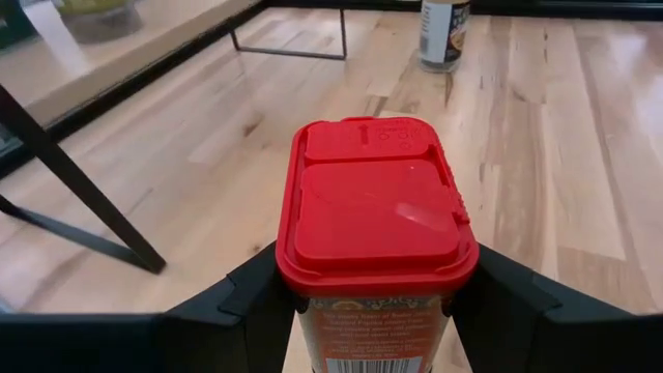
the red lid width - 44 mm
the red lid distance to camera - 81 mm
